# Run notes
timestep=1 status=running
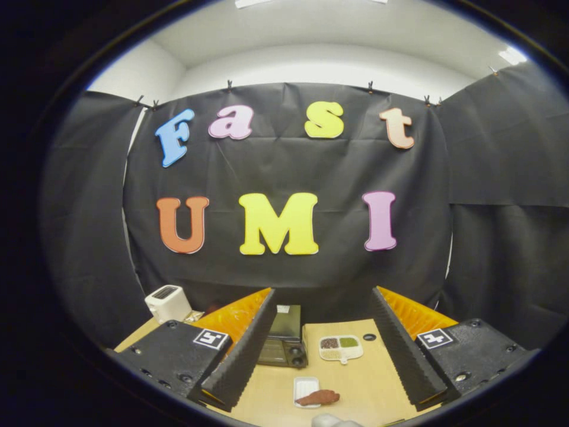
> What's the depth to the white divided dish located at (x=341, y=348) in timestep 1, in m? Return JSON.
{"value_m": 0.52}
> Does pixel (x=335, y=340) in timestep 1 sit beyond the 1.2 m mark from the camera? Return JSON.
{"value": false}
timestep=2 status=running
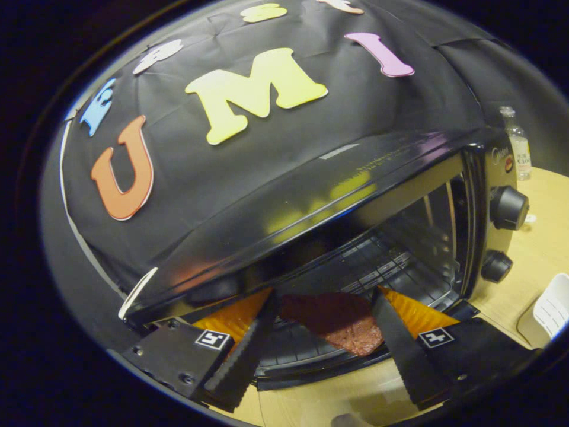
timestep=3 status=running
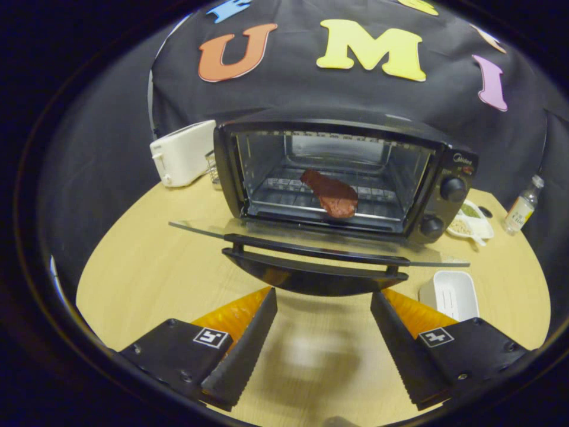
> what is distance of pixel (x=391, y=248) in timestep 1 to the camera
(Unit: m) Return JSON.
{"value_m": 0.77}
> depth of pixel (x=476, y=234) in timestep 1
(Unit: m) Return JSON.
{"value_m": 0.53}
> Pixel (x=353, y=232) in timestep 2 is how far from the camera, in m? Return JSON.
{"value_m": 0.07}
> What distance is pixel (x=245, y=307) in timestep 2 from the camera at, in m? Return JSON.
{"value_m": 0.11}
